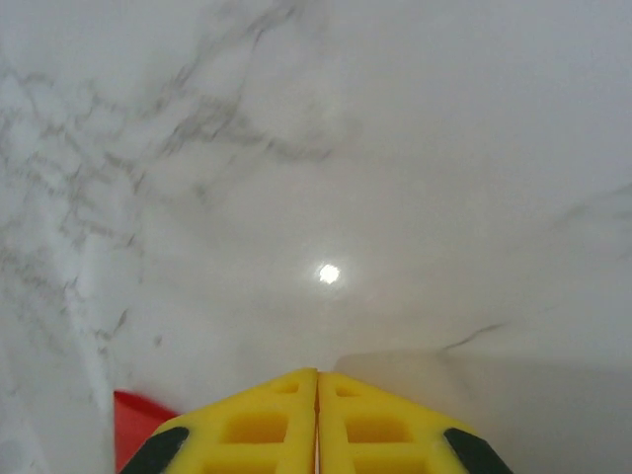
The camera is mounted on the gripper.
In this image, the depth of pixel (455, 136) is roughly 3 in.
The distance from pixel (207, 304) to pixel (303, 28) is 3 in.
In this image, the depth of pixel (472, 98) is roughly 3 in.
